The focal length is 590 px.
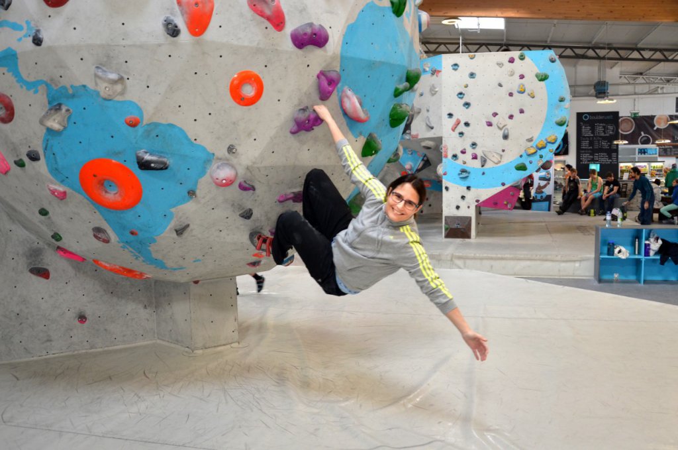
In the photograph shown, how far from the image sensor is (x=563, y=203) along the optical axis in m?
15.5

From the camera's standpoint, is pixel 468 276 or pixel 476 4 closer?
pixel 468 276

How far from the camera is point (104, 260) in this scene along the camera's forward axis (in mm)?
3391

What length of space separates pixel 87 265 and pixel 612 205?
43.9 feet

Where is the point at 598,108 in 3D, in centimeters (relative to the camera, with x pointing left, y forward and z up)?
(-1006, 2266, 451)

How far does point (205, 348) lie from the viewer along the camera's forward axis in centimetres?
420

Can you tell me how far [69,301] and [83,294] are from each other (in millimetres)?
101

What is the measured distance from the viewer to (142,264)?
3326mm

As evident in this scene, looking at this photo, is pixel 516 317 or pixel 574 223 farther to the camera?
pixel 574 223

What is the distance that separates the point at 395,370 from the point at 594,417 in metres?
1.22

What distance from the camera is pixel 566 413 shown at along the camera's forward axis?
3.15 meters

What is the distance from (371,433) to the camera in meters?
2.95

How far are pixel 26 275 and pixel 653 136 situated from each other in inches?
907

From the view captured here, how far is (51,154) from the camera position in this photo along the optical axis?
2.77m

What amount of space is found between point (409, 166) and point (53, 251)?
26.5ft

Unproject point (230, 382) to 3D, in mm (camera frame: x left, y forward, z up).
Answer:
(674, 3621, -971)

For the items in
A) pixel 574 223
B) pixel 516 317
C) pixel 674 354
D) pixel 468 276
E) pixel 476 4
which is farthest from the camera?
pixel 574 223

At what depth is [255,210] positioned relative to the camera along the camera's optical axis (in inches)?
121

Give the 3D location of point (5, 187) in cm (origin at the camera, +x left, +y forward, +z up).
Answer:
(179, 314, 20)

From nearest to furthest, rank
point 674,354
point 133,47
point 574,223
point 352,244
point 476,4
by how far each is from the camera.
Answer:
point 133,47, point 352,244, point 674,354, point 476,4, point 574,223

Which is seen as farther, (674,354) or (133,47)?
(674,354)

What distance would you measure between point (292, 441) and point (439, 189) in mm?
10330

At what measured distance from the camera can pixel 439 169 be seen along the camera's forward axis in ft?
32.4
